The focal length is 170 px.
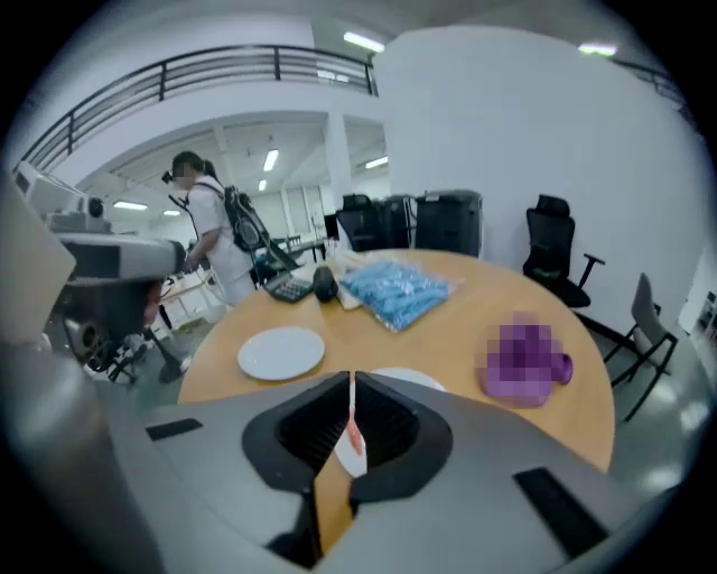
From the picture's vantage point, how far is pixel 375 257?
0.58 meters

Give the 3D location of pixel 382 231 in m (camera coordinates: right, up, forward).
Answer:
(0.329, 0.657, 1.862)

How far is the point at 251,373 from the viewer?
0.24 m

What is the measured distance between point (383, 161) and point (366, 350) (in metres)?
5.04

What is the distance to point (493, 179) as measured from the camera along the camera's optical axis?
125.5 centimetres

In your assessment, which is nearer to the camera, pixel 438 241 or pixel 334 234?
pixel 438 241

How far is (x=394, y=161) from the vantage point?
85.31 inches

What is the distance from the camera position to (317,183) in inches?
188.52

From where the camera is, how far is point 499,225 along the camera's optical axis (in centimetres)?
139.0

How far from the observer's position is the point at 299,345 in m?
0.30

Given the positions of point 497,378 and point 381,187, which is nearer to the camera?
point 497,378

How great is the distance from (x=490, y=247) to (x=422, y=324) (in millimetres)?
1907

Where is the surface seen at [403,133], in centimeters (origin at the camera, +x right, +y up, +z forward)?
(69.9, 216.6, 182.4)

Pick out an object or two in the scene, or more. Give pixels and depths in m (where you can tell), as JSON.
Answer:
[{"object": "empty plate", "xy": [280, 352], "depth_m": 0.292}, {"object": "person", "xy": [214, 234]}, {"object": "thin pink shrimp", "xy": [353, 436], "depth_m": 0.157}, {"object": "shrimp plate", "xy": [401, 375], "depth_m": 0.225}]

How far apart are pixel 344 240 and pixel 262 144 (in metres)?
2.25

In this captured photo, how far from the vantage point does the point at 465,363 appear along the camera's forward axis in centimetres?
22.6

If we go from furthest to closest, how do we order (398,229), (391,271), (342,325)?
(398,229)
(391,271)
(342,325)

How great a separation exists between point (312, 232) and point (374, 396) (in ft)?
18.64
